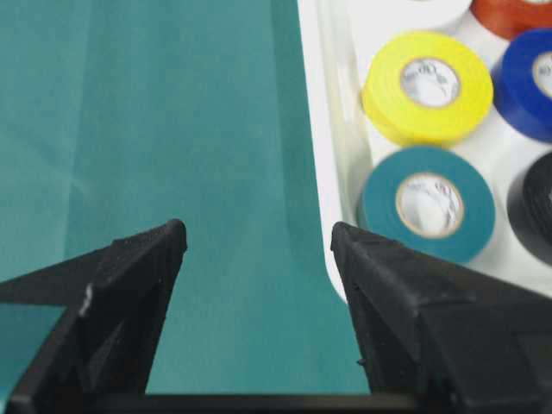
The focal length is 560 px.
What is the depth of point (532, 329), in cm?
8.2
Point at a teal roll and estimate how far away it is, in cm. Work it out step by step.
Position in the image: (424, 204)
Endpoints: (369, 177), (493, 224)
Apparent size = √((493 - 369)² + (224 - 177)²) = 133 px
Physical size ≈ 7.1 cm
Distance from the camera = focal length × physical size / apparent size = 560 × 7.1 / 133 = 29.9 cm
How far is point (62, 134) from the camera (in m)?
0.324
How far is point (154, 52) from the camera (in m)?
0.350
